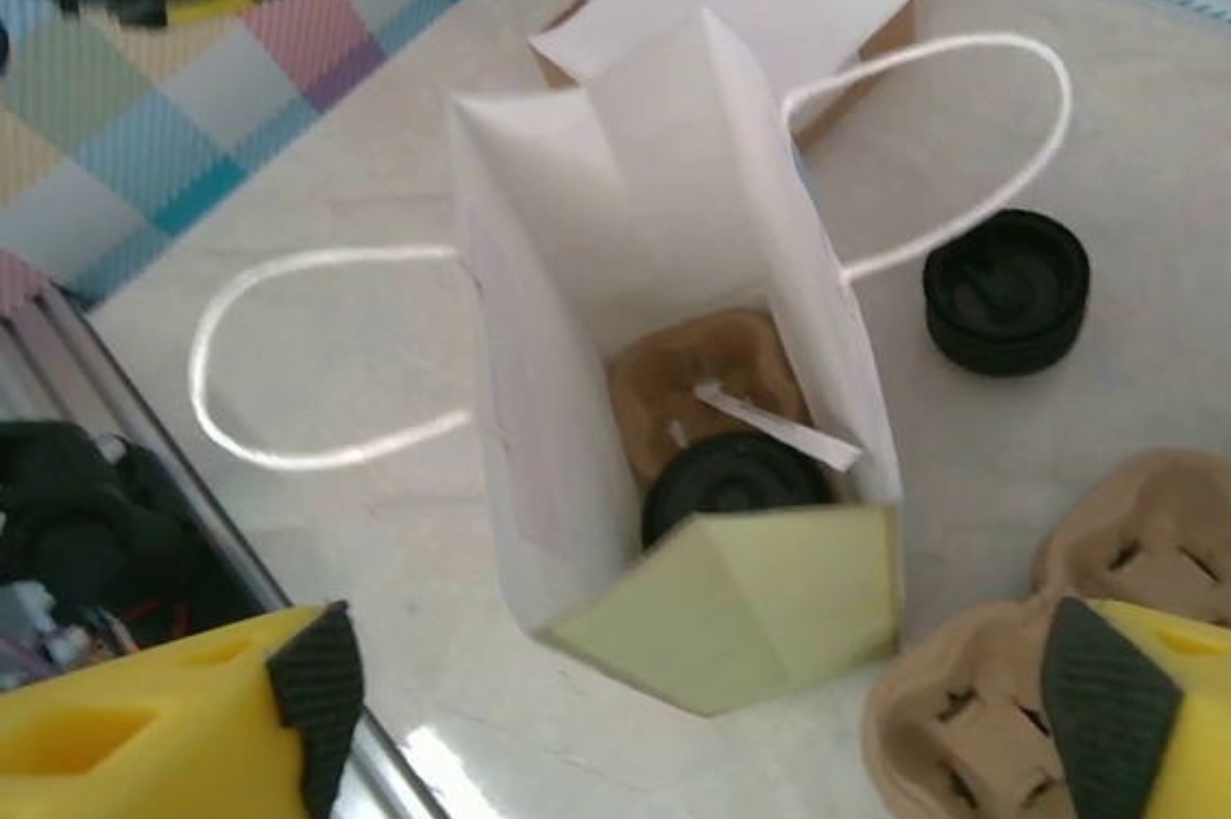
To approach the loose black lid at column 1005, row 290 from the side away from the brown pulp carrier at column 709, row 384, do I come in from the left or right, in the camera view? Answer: right
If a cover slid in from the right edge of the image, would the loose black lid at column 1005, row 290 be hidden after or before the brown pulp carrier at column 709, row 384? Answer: before
